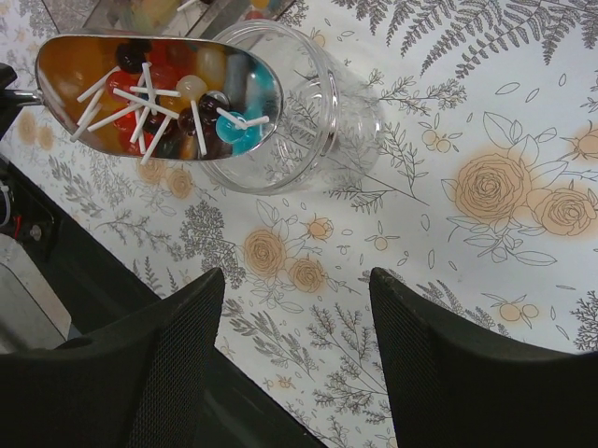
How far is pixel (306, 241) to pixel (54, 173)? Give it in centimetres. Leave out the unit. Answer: 33.0
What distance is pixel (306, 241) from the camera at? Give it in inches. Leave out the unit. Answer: 11.1
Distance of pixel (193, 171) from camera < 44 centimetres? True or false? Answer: true
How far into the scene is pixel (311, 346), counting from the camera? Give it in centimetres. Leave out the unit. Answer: 29.1
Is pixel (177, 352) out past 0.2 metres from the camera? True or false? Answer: false
